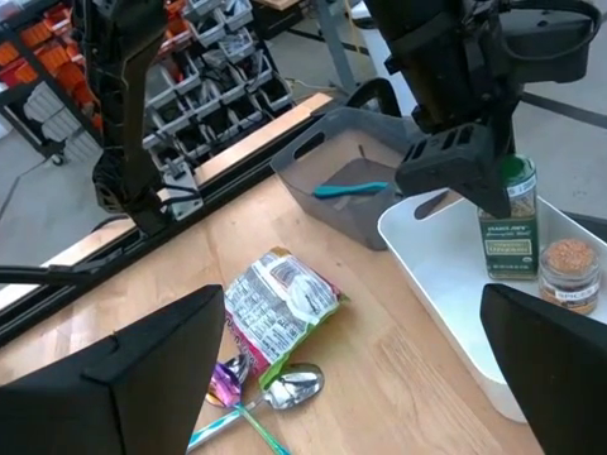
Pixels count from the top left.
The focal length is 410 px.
<question>Pulling the green-lidded spice jar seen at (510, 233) toward the side edge of the photo it's closest to: left or right?</question>
<answer>right</answer>
<question>Which of the snack bag seen at (282, 298) or the cork lid would leave less free room in a box after being packed?</question>
<answer>the snack bag</answer>
<question>To find the cork lid in a copy of this photo rotated 180 degrees, should you look on the right or left?</question>
<answer>left</answer>
<question>If the cork lid must leave the photo by the nearest side, which way does it travel, right or left?</question>
<answer>right</answer>
